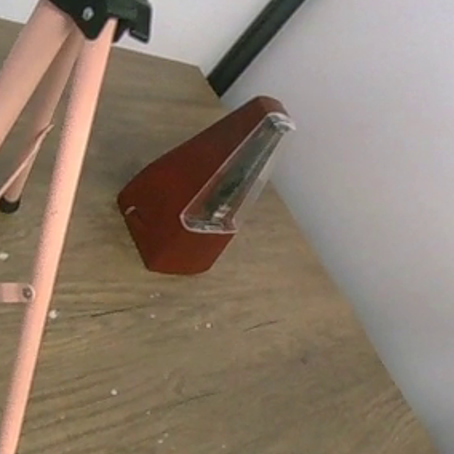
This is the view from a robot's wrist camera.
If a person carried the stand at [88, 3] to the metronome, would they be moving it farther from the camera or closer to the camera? farther
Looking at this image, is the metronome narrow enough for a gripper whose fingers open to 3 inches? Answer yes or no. no
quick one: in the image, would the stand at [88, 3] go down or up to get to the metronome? down
